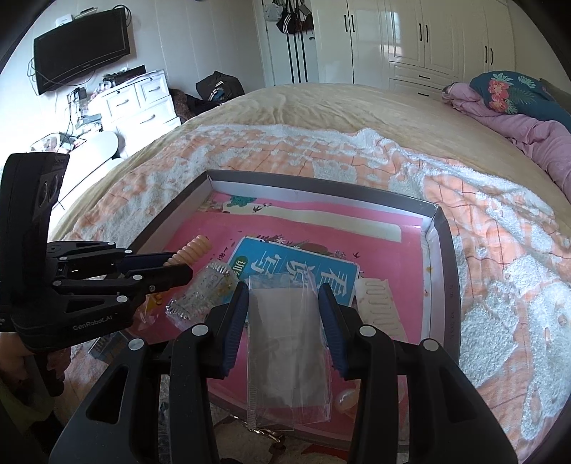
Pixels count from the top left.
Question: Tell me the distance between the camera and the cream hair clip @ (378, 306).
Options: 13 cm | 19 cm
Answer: 13 cm

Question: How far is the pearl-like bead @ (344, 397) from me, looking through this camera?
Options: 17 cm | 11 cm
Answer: 11 cm

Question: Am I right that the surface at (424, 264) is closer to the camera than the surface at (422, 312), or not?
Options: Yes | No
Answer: No

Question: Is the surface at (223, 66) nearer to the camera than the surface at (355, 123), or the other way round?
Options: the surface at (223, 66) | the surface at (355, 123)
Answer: the surface at (355, 123)

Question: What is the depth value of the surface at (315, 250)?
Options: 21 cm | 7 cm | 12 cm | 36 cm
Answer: 21 cm

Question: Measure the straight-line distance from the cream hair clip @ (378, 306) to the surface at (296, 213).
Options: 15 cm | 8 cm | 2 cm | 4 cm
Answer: 15 cm

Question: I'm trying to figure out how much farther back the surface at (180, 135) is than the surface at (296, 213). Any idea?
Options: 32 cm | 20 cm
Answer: 32 cm

